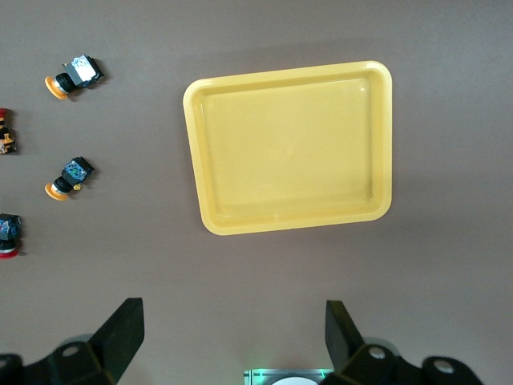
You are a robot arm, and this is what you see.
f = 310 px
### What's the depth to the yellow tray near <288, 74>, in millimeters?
497

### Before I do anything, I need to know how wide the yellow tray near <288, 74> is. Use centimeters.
34

